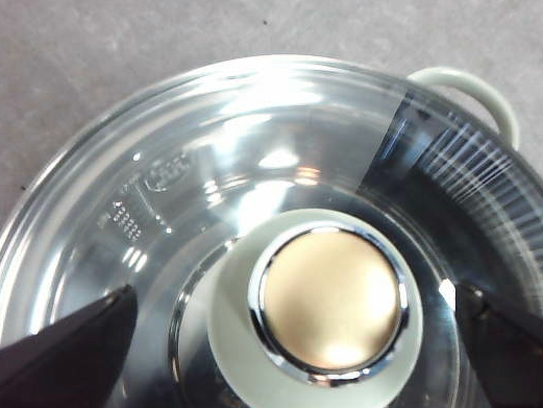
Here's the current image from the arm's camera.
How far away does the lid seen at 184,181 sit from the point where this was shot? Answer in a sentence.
The distance from the camera to the lid seen at 184,181 is 232 mm.
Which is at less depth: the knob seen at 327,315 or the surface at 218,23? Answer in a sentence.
Looking at the knob seen at 327,315 and the surface at 218,23, the camera sits closer to the knob seen at 327,315.
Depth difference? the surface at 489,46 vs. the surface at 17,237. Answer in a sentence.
How much farther the surface at 489,46 is than the surface at 17,237 from the camera: 211 mm.
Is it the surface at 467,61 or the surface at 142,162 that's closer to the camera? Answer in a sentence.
Weighing the surface at 467,61 against the surface at 142,162 for camera distance, the nearer is the surface at 142,162.
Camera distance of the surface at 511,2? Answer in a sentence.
In camera coordinates, the surface at 511,2 has a depth of 420 mm.
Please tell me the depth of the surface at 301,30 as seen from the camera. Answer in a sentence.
The depth of the surface at 301,30 is 395 mm.
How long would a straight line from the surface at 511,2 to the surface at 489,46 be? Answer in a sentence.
The surface at 511,2 and the surface at 489,46 sit about 59 mm from each other.
